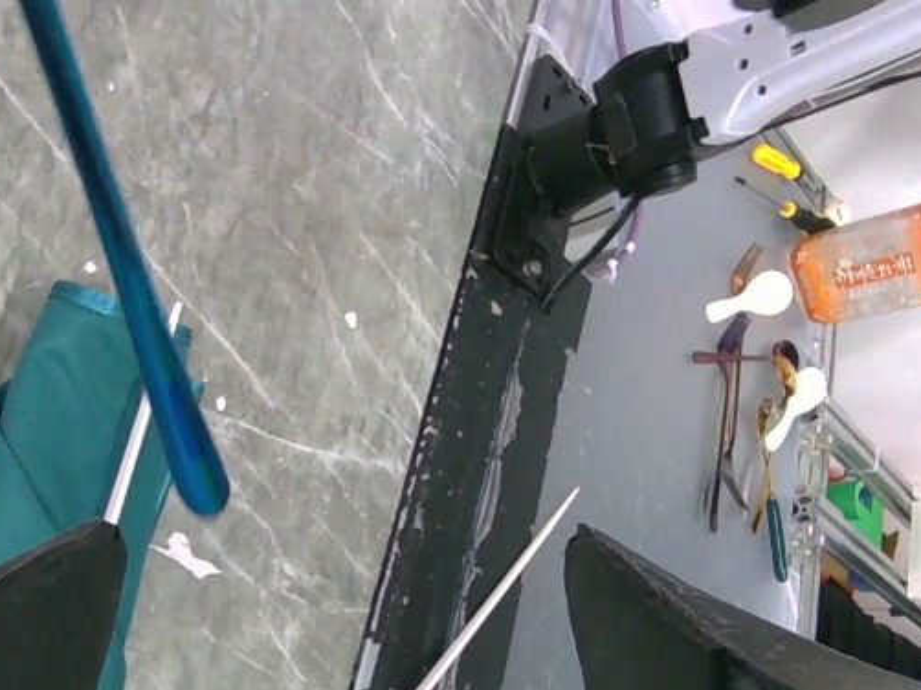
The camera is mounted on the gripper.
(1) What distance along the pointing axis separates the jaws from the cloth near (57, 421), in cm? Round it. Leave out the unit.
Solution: 15
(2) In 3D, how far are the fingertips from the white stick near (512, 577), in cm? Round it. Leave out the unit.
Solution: 41
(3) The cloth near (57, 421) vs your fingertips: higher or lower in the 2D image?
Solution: higher
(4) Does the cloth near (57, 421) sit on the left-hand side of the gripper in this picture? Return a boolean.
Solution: true
